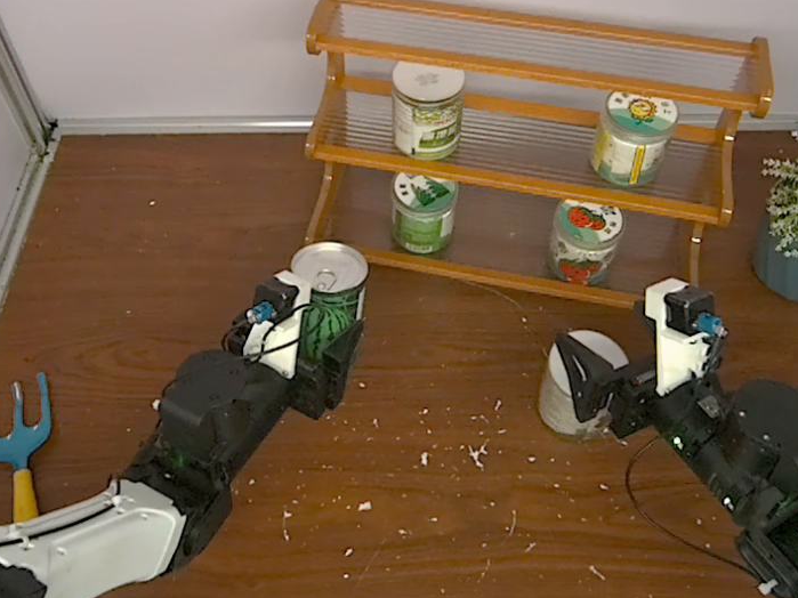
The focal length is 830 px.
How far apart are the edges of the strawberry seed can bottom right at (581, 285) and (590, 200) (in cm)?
10.6
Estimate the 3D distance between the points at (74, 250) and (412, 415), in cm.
50.4
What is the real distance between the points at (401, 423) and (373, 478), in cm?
7.0
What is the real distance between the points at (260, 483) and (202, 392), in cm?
28.4
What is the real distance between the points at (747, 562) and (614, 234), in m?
0.432
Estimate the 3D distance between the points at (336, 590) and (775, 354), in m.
0.581
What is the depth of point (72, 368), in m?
0.983
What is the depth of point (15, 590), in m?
0.452
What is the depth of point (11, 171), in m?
1.240
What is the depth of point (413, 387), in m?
0.964
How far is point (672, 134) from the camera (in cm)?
90.8
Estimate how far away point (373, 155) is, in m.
0.986
